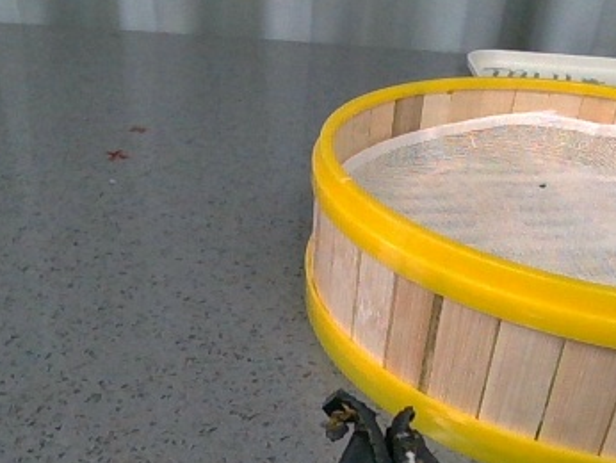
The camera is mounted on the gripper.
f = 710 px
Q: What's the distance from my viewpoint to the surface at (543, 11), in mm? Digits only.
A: 726
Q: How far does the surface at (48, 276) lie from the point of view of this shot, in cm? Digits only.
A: 29.9
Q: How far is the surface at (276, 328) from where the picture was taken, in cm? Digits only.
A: 27.3
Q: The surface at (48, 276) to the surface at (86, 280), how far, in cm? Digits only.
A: 1.6
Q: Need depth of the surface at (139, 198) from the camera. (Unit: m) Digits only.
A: 0.377
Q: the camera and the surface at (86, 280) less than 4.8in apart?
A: Nope.
